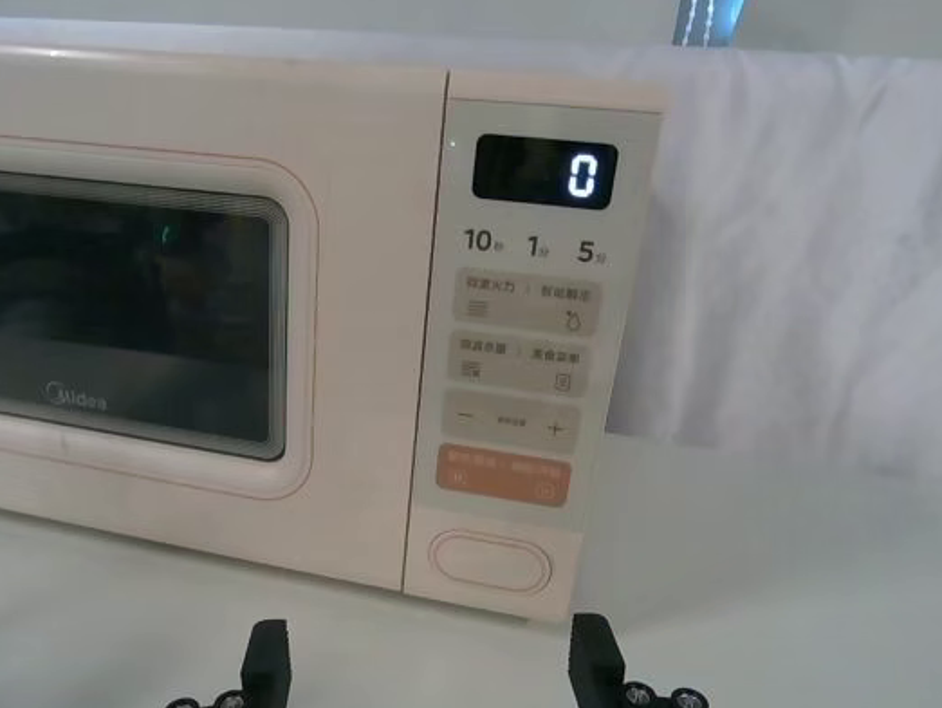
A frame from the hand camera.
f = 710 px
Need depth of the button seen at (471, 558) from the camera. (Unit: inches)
approximately 13.3 inches

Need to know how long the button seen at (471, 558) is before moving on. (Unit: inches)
approximately 2.3 inches

